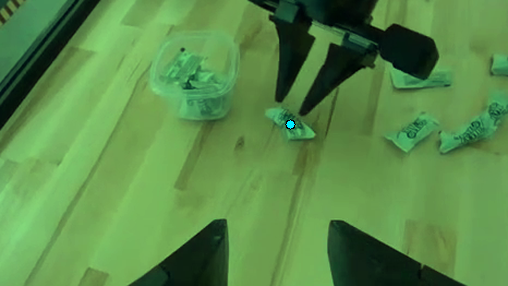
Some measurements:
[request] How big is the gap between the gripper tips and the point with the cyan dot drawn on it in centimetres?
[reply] ~27.0 centimetres.
